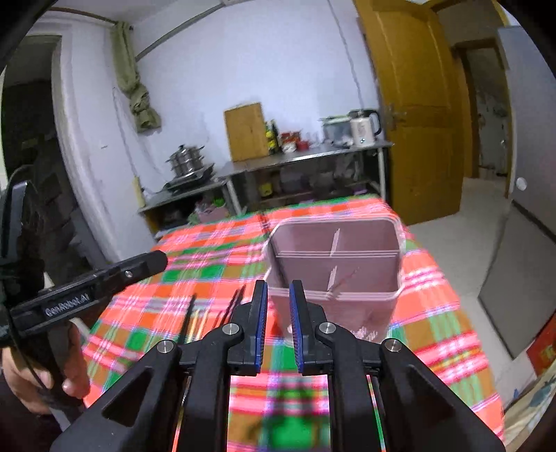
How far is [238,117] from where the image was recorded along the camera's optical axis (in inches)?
57.60

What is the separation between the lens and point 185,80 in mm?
1311

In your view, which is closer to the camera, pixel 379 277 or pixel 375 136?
pixel 379 277

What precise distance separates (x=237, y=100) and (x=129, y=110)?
3.024 ft

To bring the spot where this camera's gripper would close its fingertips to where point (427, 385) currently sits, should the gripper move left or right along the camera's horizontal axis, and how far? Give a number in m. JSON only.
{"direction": "right", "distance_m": 0.048}

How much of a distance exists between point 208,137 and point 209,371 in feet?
5.93

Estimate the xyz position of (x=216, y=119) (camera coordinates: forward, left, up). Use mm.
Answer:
(1499, 477, 913)

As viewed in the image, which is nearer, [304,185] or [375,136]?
[375,136]

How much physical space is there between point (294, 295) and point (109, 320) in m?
0.51

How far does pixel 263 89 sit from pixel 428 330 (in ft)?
5.69

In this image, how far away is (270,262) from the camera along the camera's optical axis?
9.56 inches

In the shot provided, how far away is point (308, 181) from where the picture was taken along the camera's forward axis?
5.314 ft

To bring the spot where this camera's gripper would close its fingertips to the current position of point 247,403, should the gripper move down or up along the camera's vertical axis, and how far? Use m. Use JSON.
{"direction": "down", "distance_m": 0.171}

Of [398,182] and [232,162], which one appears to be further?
[232,162]

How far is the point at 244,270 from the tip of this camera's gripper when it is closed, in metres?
0.31

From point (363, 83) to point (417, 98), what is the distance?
0.48 meters

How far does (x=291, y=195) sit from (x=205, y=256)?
1.21 meters

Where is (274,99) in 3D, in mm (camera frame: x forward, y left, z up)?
(1422, 9, 1034)

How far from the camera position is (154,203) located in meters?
1.35

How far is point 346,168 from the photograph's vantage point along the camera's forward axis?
1.53 m

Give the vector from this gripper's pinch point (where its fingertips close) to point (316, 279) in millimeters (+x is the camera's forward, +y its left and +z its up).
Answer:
(114, -46, -16)

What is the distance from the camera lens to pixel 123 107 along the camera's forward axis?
1145 millimetres

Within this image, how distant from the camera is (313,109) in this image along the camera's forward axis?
1447 mm

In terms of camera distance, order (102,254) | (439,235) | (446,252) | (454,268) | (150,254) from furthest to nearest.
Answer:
(102,254) → (439,235) → (446,252) → (454,268) → (150,254)

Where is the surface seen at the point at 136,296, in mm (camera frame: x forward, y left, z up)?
(426, 338, -153)

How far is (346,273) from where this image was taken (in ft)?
0.74

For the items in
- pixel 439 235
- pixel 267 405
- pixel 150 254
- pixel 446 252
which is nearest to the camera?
pixel 150 254
